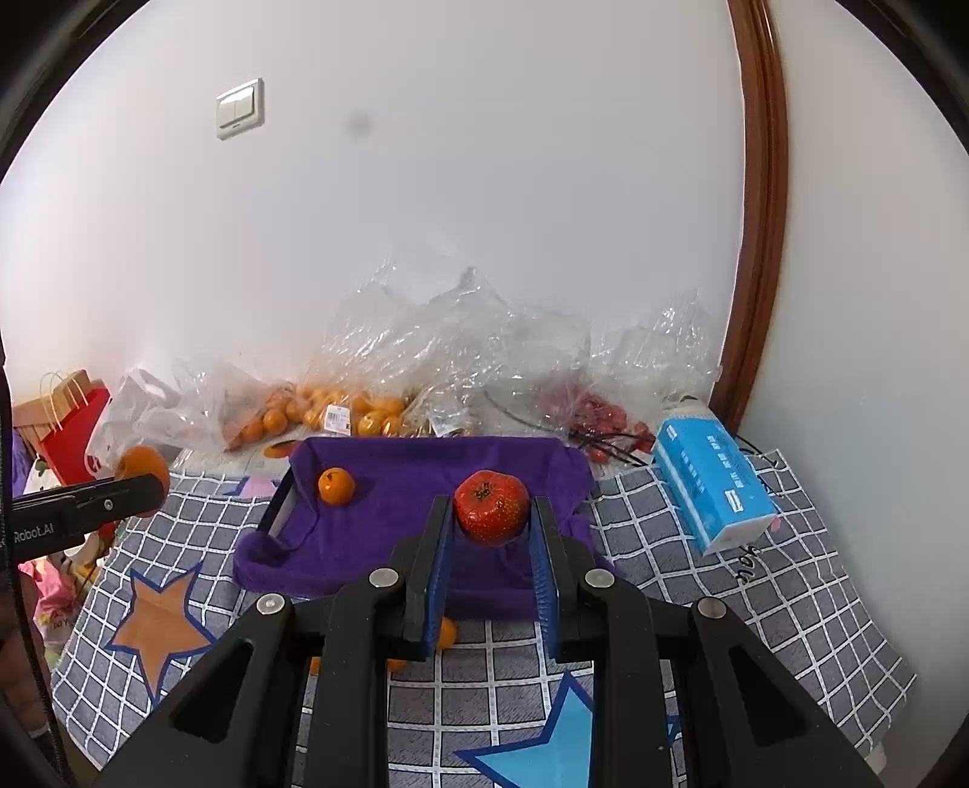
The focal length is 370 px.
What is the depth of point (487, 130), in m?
0.387
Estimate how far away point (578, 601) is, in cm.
7.0
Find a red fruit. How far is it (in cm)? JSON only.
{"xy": [489, 502], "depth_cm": 10.9}
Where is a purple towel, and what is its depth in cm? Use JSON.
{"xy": [324, 545], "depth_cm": 34.4}
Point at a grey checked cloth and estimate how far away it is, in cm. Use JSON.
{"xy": [489, 690], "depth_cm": 23.2}
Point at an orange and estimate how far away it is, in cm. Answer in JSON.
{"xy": [334, 485], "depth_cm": 37.7}
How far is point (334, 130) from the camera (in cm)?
36.8
